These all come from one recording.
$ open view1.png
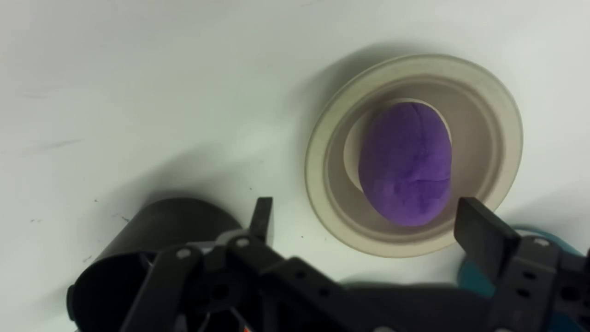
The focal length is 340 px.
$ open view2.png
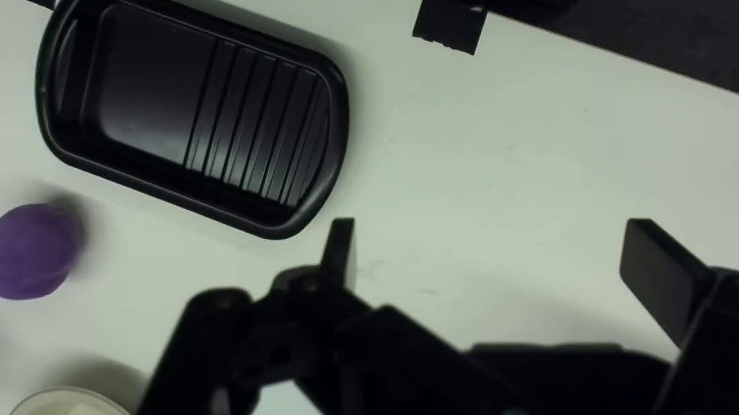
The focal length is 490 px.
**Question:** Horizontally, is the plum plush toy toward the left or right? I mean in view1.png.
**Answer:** right

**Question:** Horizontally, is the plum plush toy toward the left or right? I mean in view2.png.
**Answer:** left

